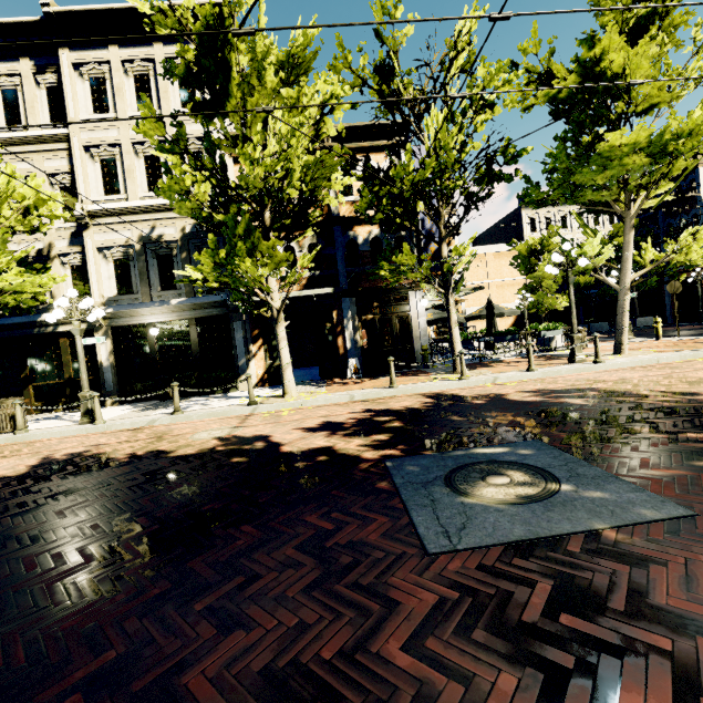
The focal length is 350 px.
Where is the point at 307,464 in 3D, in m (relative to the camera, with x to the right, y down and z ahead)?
(-0.60, 1.53, 4.77)

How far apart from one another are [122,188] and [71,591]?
14875 mm

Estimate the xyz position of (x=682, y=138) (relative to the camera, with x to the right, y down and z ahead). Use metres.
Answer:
(8.06, -5.17, 8.65)

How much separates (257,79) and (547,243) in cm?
2386

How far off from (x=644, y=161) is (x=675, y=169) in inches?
35.3

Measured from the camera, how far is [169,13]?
25.9 feet

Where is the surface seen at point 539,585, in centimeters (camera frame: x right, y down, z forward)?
(113, 141, 213)

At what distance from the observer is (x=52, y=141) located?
1318cm

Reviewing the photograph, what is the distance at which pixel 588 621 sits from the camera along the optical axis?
6.06ft

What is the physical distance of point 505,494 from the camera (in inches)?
129

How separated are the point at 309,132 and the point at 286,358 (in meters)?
6.16

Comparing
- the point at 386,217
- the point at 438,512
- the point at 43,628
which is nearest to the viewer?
the point at 43,628

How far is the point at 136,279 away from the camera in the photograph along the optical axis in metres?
13.5

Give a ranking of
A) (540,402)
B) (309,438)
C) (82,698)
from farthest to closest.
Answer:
1. (540,402)
2. (309,438)
3. (82,698)

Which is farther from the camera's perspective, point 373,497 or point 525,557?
point 373,497

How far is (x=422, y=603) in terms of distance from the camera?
2.09 m

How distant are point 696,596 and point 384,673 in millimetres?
1750

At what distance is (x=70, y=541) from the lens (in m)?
3.34

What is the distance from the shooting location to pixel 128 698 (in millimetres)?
1705

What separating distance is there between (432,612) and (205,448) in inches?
202

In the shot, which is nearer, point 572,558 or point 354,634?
point 354,634

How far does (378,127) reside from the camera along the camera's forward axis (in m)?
14.1
